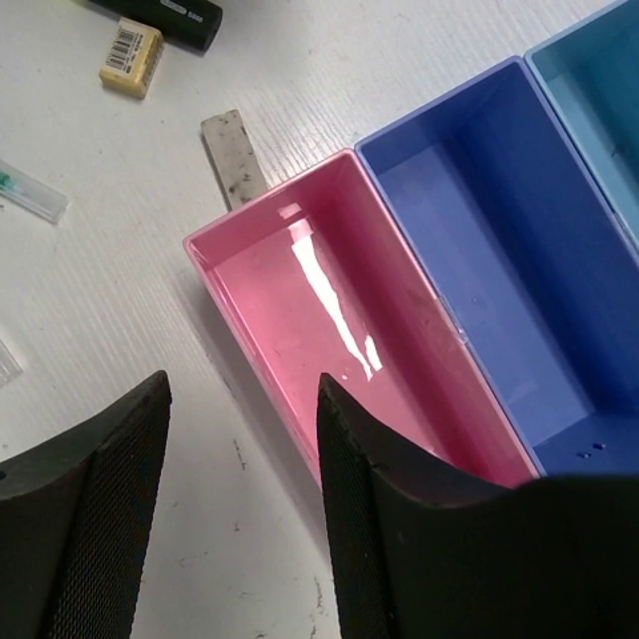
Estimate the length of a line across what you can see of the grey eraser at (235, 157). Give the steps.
Actual size: about 2.2 cm
Endpoints: (212, 167), (253, 151)
Size in the image = sqrt((253 - 212)^2 + (167 - 151)^2) = 44 px
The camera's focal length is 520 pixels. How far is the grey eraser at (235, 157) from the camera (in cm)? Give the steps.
Depth = focal length * actual size / size in the image = 520 * 2.2 / 44 = 26.0 cm
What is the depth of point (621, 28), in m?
0.226
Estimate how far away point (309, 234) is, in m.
0.264
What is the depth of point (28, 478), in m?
0.077
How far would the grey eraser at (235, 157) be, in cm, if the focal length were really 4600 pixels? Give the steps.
Depth = focal length * actual size / size in the image = 4600 * 2.2 / 44 = 230.0 cm
